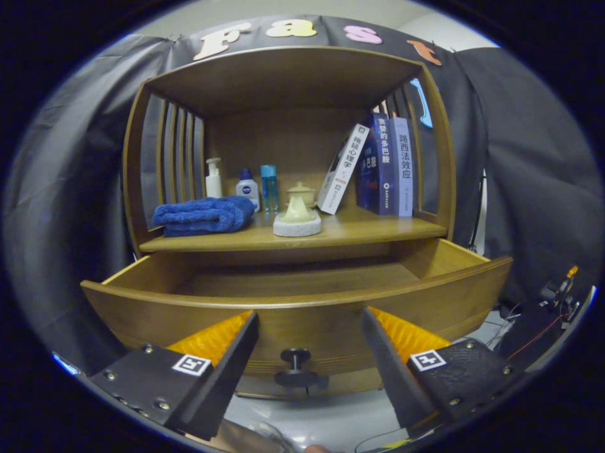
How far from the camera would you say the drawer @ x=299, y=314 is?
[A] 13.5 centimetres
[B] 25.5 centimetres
A

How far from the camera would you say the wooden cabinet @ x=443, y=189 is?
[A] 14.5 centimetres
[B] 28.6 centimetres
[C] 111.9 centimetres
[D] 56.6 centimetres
B

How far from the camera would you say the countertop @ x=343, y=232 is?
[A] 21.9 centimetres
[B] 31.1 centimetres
B

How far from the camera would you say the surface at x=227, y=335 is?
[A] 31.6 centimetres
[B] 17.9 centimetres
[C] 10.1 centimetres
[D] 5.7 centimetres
C

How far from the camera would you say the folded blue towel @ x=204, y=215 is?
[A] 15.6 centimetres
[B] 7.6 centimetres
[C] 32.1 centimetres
C

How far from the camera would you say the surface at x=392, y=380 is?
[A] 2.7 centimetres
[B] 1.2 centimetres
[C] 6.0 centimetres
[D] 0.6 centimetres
C

